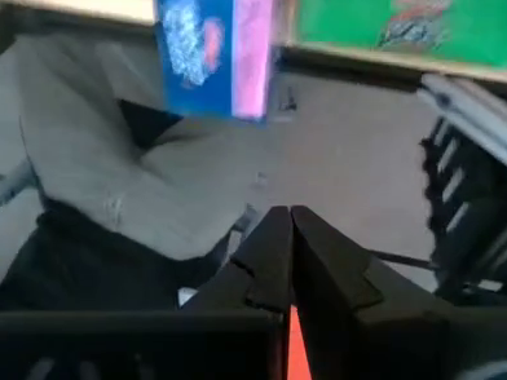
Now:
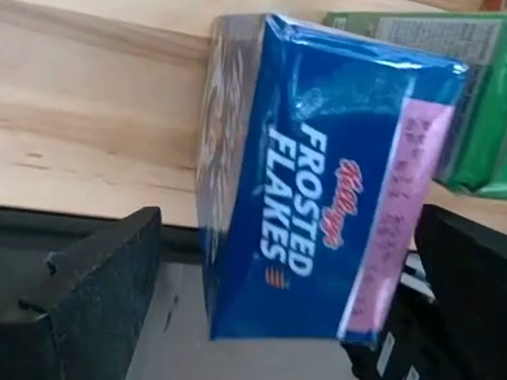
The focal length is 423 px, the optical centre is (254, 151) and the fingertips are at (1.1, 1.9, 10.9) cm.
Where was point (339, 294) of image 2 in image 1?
[225, 94]
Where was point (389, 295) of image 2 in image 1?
[259, 97]
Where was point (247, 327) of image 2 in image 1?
[183, 105]
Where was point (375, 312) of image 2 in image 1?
[255, 104]
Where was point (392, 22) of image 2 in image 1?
out of view
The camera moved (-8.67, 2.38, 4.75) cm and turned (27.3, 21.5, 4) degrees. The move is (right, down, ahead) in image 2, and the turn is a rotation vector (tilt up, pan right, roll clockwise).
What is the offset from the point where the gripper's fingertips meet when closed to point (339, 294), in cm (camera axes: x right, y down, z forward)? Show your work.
In image 1: (225, 94)
Lens distortion: small
Corrected for the turn = (225, 94) rotated by (-27.3, -21.5, -4) degrees = (46, 319)
Shift in x = 46 − 339 = -293 px
Pixels from centre = 46 − 254 = -208 px
Depth = (focal length × move right − pixels from centre × move ahead) / shift = (423 × (-8.67) − (-208) × 4.75) / (-293) = (-3667.41 − (-988)) / (-293) = -2679.41 / (-293) = 9.1 cm
Right of the camera = (x − centre x) × depth / focal length = (339 − 254) × 9.1 / 423 = 1.8 cm
Down from the camera = (y − centre y) × depth / focal length = (294 − 151) × 9.1 / 423 = 3.1 cm
From the fingertips = (right, down, depth) − fingertips = (1.8, 3.1, 9.1) − (1.1, 1.9, 10.9) = (0.7, 1.2, -1.8) cm
Between the fingers? yes
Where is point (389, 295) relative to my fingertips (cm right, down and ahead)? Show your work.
In image 1: (259, 97)
Lens distortion: small
Corrected for the turn = (259, 97) rotated by (-27.3, -21.5, -4) degrees = (89, 318)
Shift in x = 89 − 389 = -300 px
Pixels from centre = 89 − 254 = -165 px
Depth = (focal length × move right − pixels from centre × move ahead) / shift = (423 × (-8.67) − (-165) × 4.75) / (-300) = (-3667.41 − (-783.75)) / (-300) = -2883.66 / (-300) = 9.6 cm
Right of the camera = (x − centre x) × depth / focal length = (389 − 254) × 9.6 / 423 = 3.1 cm
Down from the camera = (y − centre y) × depth / focal length = (295 − 151) × 9.6 / 423 = 3.3 cm
From the fingertips = (right, down, depth) − fingertips = (3.1, 3.3, 9.6) − (1.1, 1.9, 10.9) = (2.0, 1.4, -1.3) cm
Between the fingers? maybe
